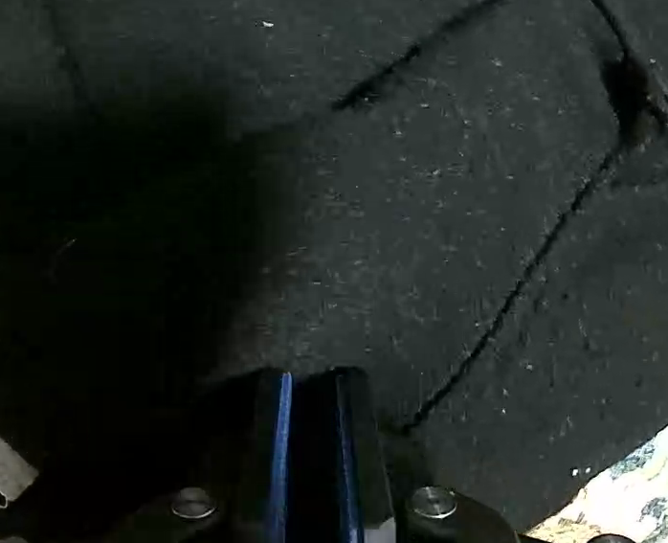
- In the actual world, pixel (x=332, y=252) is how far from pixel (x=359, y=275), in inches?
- 0.3 inches
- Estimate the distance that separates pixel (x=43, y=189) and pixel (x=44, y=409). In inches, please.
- 2.1 inches
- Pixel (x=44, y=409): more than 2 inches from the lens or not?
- yes
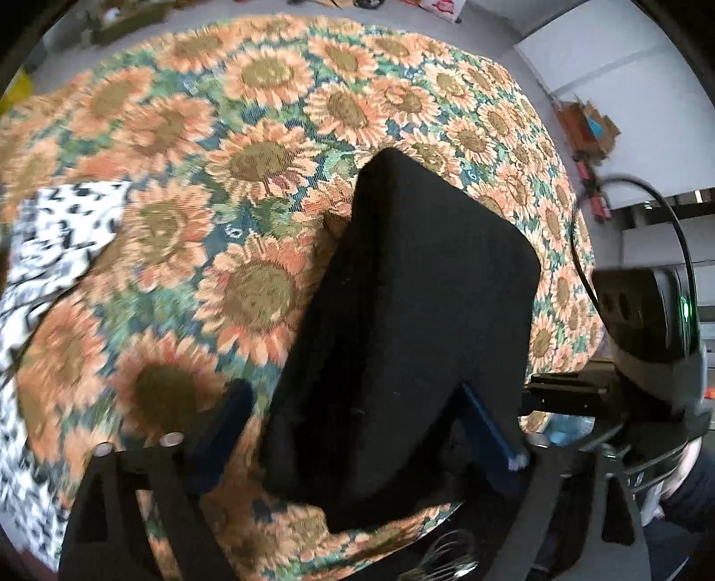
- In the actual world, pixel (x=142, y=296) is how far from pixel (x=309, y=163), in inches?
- 5.6 inches
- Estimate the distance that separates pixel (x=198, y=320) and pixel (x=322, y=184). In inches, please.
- 4.8 inches
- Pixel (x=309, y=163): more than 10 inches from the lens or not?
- no
